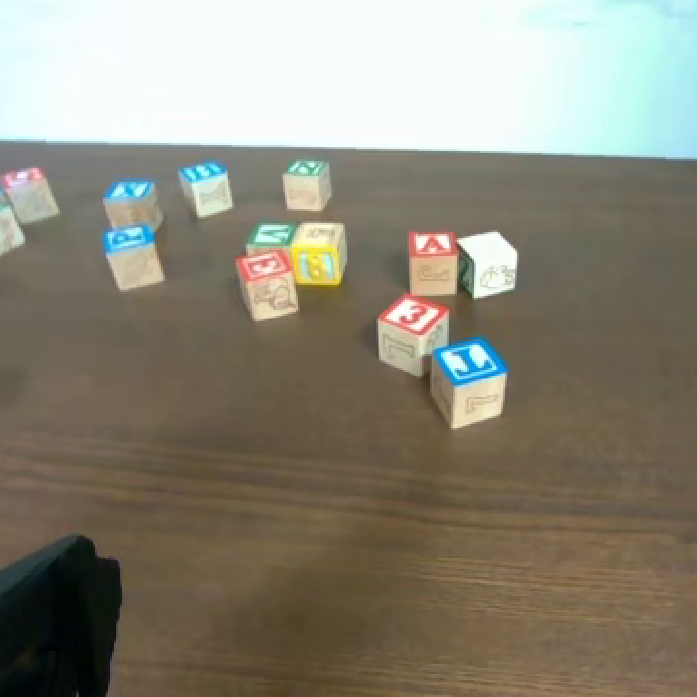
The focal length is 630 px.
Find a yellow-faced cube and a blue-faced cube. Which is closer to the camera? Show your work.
Yellow-faced cube: pixel (322, 260), depth ≈ 41.6 cm
Blue-faced cube: pixel (467, 366), depth ≈ 31.7 cm
Depths: 31.7 < 41.6
Closer: blue-faced cube
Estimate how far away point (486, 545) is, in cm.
27.4
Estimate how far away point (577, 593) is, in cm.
25.7
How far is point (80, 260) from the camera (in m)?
0.453
